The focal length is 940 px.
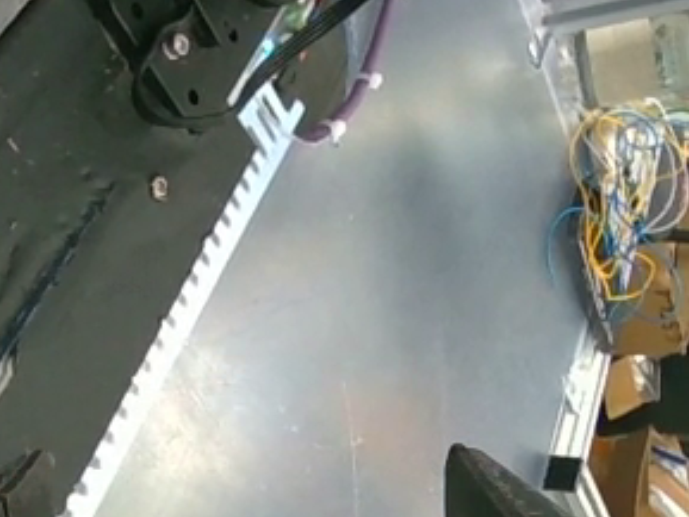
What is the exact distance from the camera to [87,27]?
333mm

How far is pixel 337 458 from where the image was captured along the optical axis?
0.456m

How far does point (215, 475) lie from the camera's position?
1.235ft

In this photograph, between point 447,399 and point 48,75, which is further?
point 447,399

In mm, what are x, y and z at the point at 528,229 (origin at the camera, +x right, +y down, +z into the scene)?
(130, -19, 691)

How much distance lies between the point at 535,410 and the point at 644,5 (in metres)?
0.300

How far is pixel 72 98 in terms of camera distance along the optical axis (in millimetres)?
324

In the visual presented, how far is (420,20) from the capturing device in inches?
22.10

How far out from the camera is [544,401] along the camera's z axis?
708 millimetres

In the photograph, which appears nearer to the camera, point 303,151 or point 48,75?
point 48,75

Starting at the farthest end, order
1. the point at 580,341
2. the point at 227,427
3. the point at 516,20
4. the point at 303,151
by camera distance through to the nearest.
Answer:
1. the point at 580,341
2. the point at 516,20
3. the point at 303,151
4. the point at 227,427

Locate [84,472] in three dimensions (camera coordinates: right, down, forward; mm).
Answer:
(-91, 75, 314)

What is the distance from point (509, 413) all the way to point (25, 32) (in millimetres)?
441

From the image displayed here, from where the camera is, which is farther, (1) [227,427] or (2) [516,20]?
(2) [516,20]

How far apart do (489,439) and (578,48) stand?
344 millimetres

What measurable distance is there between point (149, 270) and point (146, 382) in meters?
0.042

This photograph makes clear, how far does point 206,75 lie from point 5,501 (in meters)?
0.277

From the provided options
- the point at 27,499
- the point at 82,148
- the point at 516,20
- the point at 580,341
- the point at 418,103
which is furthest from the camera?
the point at 580,341

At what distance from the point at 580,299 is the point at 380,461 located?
35.1 cm

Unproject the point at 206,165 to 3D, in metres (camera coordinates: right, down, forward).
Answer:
(-0.056, -0.037, 0.381)

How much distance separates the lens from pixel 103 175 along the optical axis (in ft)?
1.095

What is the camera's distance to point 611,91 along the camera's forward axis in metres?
0.795

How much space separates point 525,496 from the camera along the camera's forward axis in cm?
12.3
